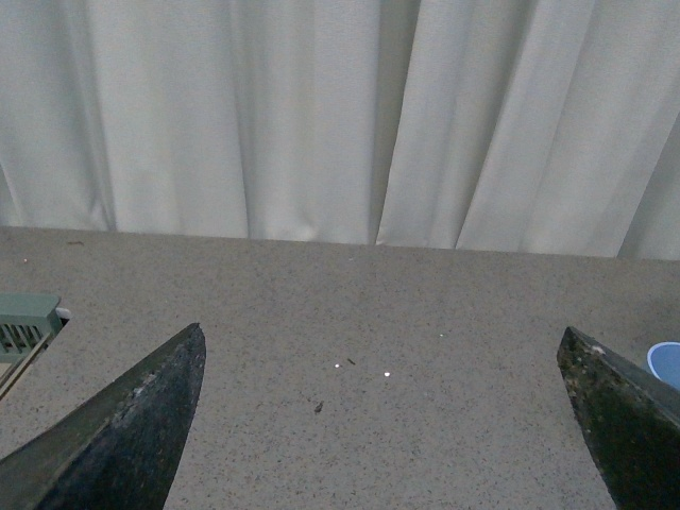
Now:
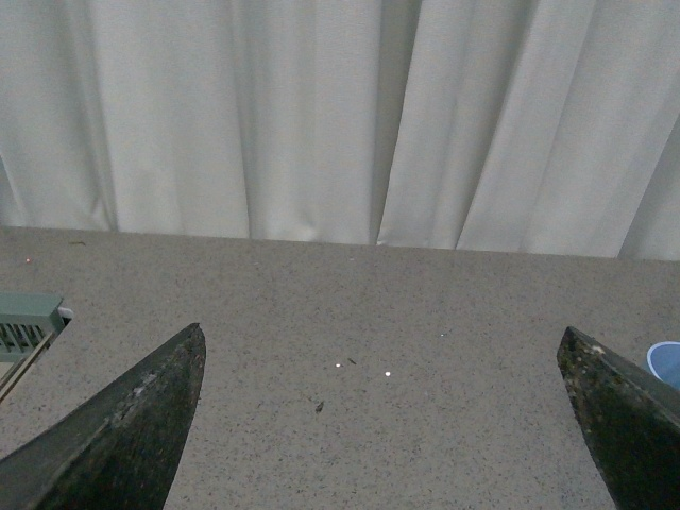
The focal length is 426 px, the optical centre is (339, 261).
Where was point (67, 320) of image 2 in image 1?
[65, 320]
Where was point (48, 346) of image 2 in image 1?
[46, 347]
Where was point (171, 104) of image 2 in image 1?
[169, 104]
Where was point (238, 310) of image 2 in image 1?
[237, 311]
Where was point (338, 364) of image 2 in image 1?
[337, 365]
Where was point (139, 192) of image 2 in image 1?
[137, 192]
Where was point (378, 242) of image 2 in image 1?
[377, 242]
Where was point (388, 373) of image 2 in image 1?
[387, 373]
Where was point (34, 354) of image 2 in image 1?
[32, 354]
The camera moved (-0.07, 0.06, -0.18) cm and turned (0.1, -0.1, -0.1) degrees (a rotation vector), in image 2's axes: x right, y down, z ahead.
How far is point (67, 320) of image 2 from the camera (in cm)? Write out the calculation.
Same point in image 1: (65, 320)
Lens distortion: small
Without the rotation = (65, 320) rotated by (-0.1, 0.1, 0.1) degrees = (66, 320)
Shift in x = 66 - 67 = -1 px, too small to triangulate
Depth by eye ~ 50.6 cm
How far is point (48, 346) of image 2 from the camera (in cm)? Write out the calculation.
Same point in image 1: (46, 347)
Lens distortion: small
Without the rotation = (46, 347) rotated by (-0.1, 0.1, 0.1) degrees = (47, 347)
Shift in x = 47 - 48 = -1 px, too small to triangulate
Depth by eye ~ 47.7 cm
